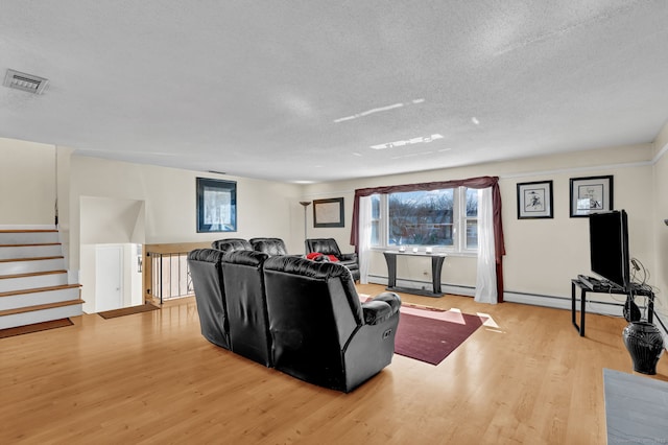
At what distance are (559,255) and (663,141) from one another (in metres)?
2.00

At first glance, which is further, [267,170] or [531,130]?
[267,170]

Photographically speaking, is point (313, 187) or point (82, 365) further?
point (313, 187)

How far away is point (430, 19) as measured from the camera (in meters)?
1.71

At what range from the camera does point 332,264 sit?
2508 millimetres

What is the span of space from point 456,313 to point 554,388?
2.24m

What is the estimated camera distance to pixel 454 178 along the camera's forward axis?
618 centimetres

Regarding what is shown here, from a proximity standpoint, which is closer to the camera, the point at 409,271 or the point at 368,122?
the point at 368,122

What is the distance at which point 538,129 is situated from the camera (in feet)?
12.1

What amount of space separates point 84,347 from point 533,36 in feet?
16.3

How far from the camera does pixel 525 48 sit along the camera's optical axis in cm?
201

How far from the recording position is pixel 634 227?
448cm

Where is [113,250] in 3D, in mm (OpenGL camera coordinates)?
(-4710, -590, -7000)

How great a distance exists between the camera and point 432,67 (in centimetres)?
225

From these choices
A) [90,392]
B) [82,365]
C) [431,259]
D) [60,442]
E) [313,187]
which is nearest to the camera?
[60,442]

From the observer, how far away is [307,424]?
2.21 metres

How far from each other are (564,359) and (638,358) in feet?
1.83

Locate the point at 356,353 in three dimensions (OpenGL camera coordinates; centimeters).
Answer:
(18, -106, -266)

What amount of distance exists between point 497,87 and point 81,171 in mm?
5864

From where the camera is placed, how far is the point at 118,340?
3.89 metres

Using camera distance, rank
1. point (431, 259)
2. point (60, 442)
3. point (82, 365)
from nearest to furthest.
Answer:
point (60, 442) < point (82, 365) < point (431, 259)

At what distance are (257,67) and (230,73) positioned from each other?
0.77ft

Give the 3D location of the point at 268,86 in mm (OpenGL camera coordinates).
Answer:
(-509, 1063, -2561)
